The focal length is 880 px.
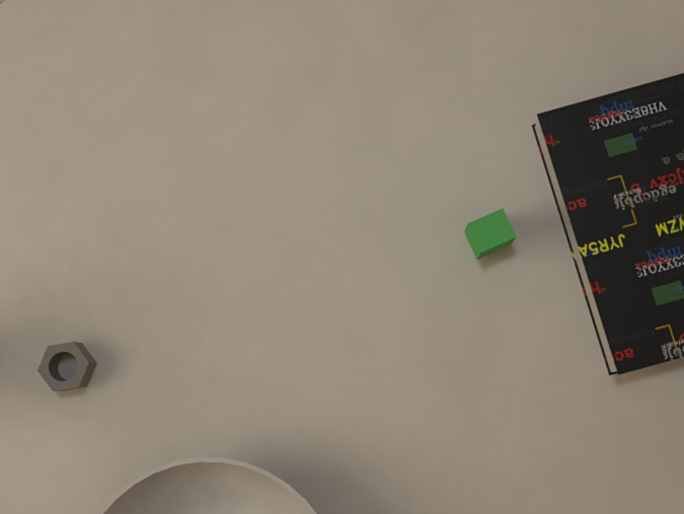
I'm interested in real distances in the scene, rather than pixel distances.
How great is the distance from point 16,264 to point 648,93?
46.6 centimetres

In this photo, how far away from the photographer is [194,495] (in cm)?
60.2

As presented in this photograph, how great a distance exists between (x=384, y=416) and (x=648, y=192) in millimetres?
237

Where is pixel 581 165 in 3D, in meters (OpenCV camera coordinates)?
(0.164, -0.062, 0.601)

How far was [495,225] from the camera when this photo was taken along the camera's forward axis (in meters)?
0.592

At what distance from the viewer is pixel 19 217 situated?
65.3 centimetres

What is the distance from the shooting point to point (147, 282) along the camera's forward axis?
2.097 ft

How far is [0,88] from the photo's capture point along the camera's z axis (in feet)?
2.195

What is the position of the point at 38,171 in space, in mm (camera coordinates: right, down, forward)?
(-225, -63, 657)

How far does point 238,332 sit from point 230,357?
1.9 centimetres

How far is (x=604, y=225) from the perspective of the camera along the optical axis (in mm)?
594

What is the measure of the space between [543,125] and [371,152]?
12.4cm

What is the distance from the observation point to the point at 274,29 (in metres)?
0.660

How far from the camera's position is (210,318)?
63.2cm

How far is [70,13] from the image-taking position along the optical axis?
67.4 cm

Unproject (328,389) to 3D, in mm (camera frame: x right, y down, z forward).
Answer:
(-9, 94, 618)
